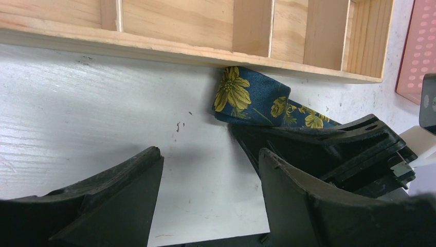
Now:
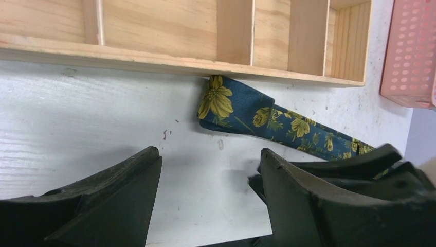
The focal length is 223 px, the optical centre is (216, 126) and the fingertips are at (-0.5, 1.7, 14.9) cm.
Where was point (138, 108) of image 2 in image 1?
[152, 99]
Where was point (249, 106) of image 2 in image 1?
[267, 96]
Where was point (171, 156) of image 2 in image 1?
[183, 148]
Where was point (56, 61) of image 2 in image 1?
[72, 48]
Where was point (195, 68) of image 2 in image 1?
[212, 58]
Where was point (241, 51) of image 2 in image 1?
[259, 42]
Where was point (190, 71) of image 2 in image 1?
[206, 62]
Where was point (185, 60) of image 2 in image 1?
[202, 50]
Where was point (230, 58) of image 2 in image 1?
[247, 49]
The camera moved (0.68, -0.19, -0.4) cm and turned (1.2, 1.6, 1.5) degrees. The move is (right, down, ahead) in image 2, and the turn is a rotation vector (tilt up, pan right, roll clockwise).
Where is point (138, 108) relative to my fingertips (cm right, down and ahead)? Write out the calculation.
Same point in image 1: (152, 99)
Lens distortion: small
With the camera's turn undone = (152, 99) rotated by (-1.2, -1.6, -1.5) degrees = (145, 105)
Shift in x = 145 - 138 = 7 px, too small to triangulate
Depth ≈ 17.8 cm
Right of the camera = (x - centre x) × depth / focal length = (138 - 216) × 17.8 / 223 = -6.2 cm
Down from the camera = (y - centre y) × depth / focal length = (108 - 126) × 17.8 / 223 = -1.4 cm
From the fingertips = (right, down, depth) - fingertips = (-6.2, -1.4, 17.8) - (-0.5, 1.7, 14.9) = (-5.7, -3.1, 2.9) cm
Between the fingers? no
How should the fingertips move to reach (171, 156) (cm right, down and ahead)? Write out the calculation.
Same point in image 1: (183, 148)
Lens distortion: small
With the camera's turn undone = (183, 148) rotated by (-1.2, -1.6, -1.5) degrees = (177, 154)
Shift in x = 177 - 171 = 6 px, too small to triangulate
Depth ≈ 20.0 cm
Right of the camera = (x - centre x) × depth / focal length = (171 - 216) × 20.0 / 223 = -4.0 cm
Down from the camera = (y - centre y) × depth / focal length = (156 - 126) × 20.0 / 223 = 2.7 cm
From the fingertips = (right, down, depth) - fingertips = (-4.0, 2.7, 20.0) - (-0.5, 1.7, 14.9) = (-3.5, 1.0, 5.1) cm
Between the fingers? no
